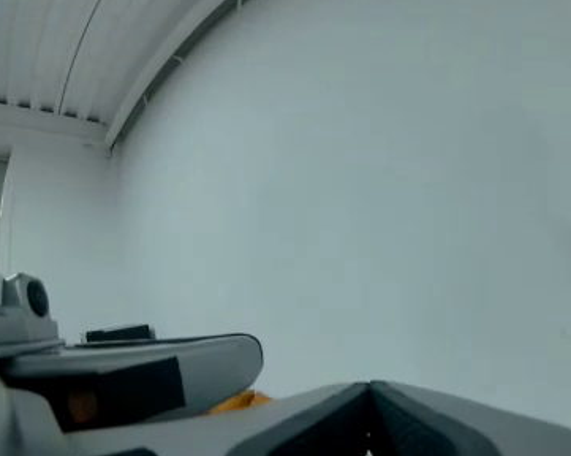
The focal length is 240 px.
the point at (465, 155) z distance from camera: 42.9cm
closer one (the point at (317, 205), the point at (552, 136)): the point at (552, 136)
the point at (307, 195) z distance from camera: 71.8cm
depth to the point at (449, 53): 47.4cm
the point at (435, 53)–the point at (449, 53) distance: 4.0cm
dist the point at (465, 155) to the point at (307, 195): 44.3cm
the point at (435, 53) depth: 50.1cm
